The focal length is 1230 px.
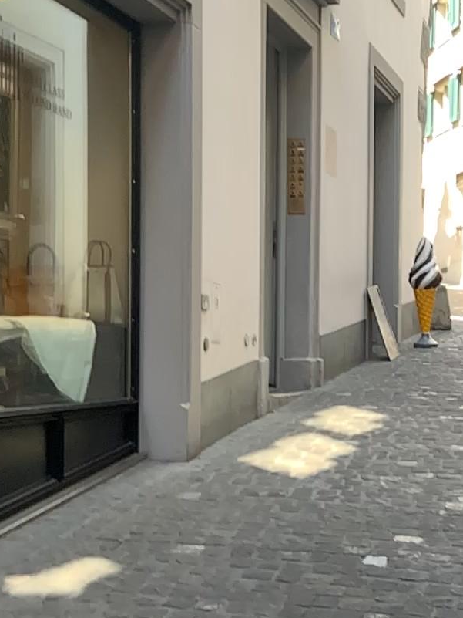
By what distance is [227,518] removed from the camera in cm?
479

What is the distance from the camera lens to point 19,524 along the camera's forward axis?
471 cm

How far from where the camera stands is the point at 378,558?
4213 mm

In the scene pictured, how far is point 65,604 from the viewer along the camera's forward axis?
3.80 meters
